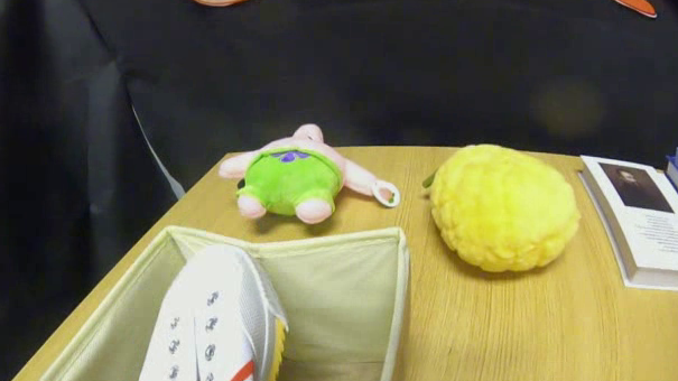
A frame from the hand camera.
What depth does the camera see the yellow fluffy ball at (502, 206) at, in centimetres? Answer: 33.5 centimetres
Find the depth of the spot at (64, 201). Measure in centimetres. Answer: 73.8 centimetres
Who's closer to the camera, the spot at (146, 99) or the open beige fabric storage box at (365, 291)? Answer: the open beige fabric storage box at (365, 291)
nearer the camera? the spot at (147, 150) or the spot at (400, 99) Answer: the spot at (400, 99)
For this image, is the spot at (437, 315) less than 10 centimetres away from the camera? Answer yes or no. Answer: no
